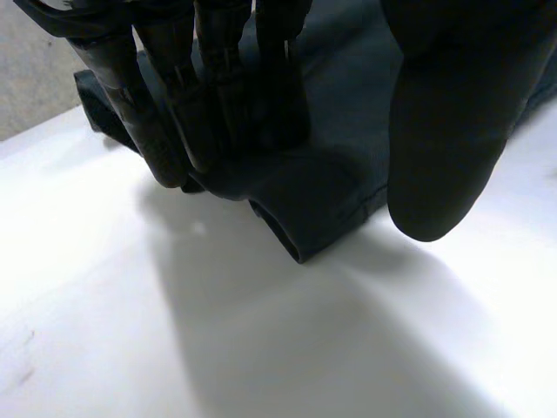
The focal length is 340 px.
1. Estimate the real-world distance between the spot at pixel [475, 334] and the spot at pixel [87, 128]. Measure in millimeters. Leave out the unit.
572
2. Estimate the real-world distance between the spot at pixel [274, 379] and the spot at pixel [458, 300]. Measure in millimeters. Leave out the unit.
149
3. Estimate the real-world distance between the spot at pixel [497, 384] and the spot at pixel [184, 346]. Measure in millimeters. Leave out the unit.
222
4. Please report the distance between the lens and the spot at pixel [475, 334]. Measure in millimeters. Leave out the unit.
240
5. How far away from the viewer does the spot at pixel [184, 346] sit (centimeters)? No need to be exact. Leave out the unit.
27
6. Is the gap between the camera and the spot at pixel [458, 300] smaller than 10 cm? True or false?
False
